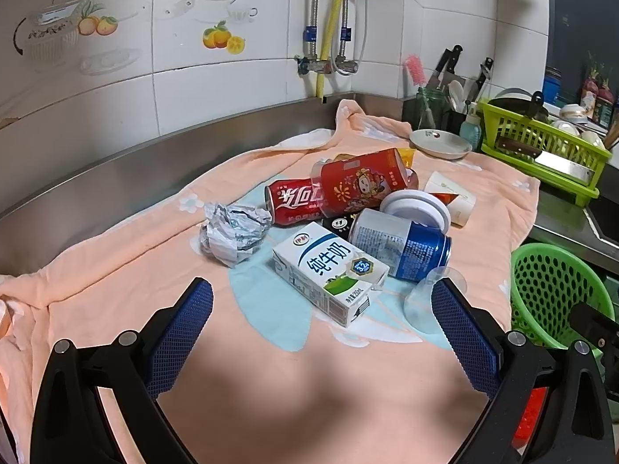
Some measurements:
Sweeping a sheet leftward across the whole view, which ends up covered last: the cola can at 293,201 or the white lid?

The cola can

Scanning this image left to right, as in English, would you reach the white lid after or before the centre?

After

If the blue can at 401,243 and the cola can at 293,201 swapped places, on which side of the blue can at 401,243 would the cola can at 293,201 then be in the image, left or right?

Right

